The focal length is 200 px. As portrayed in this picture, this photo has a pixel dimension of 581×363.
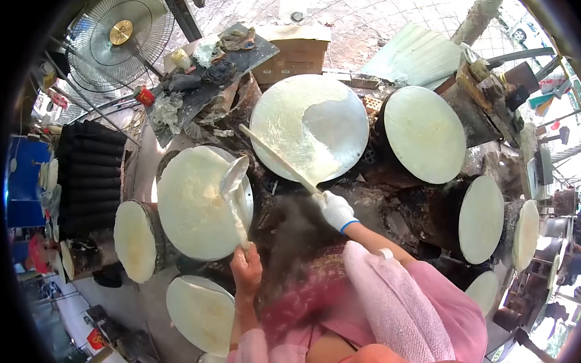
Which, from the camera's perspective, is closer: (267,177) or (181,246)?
(181,246)

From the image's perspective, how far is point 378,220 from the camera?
132.1 centimetres

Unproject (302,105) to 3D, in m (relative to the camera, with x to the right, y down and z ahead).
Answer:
(0.038, -0.252, 0.615)

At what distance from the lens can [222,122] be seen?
78.2 cm

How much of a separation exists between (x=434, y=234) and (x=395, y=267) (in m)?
0.733

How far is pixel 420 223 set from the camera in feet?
2.819

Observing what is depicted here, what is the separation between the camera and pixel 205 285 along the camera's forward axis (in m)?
0.584

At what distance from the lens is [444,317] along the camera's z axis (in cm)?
14.1

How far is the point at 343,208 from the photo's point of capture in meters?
0.524

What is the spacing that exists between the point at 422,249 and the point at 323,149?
0.905 metres

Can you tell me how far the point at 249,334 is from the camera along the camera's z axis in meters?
0.223

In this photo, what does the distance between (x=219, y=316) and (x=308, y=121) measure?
758mm

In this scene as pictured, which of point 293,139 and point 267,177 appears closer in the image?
point 293,139

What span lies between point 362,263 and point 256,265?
0.699 feet

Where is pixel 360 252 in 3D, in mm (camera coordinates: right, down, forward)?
(128, 130, 330)

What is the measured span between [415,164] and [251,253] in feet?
1.884

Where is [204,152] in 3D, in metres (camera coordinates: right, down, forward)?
(-0.282, -0.098, 0.594)

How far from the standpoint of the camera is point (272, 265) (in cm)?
129.4

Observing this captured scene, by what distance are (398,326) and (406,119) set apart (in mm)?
643

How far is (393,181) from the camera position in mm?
818
